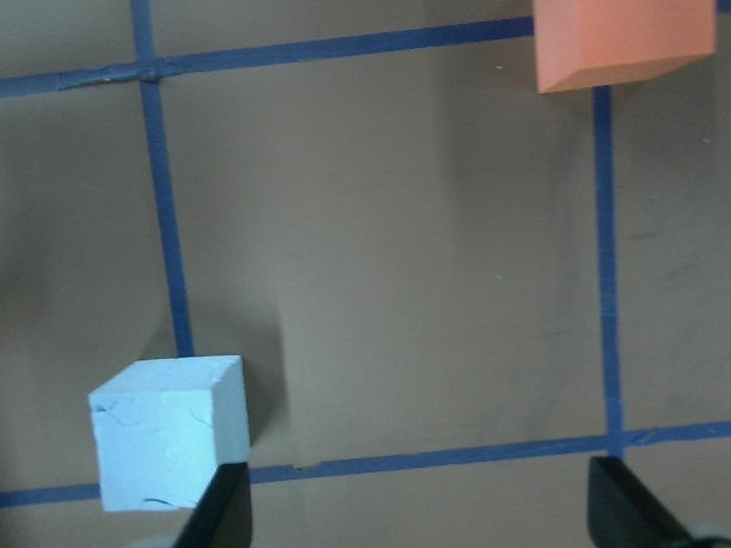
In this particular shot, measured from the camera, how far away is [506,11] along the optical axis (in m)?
0.290

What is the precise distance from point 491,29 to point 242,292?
0.644 feet

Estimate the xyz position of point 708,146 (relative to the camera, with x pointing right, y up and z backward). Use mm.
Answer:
(186, 69, -297)

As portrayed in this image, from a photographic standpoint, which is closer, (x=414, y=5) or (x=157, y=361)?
(x=414, y=5)

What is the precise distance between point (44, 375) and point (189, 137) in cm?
16.3

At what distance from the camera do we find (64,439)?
33.2 cm

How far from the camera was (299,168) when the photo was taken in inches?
11.99

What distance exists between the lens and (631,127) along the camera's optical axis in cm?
29.7

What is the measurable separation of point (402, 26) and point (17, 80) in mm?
209

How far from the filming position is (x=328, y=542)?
1.105 ft

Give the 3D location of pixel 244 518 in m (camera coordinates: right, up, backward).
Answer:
(-0.030, -0.061, -0.140)

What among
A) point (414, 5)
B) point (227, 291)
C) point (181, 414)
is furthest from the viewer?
point (227, 291)

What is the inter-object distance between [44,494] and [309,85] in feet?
0.945

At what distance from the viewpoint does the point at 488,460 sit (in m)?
0.326

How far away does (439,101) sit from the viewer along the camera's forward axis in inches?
11.71

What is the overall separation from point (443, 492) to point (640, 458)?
117 mm

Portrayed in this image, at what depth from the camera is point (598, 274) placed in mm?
309

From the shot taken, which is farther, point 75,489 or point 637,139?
point 75,489

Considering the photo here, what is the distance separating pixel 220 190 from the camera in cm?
30.8

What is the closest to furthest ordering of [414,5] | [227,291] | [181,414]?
[181,414] → [414,5] → [227,291]

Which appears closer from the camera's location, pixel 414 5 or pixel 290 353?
pixel 414 5

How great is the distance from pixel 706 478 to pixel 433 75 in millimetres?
282

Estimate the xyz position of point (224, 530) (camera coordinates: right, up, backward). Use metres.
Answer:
(-0.031, -0.056, -0.123)
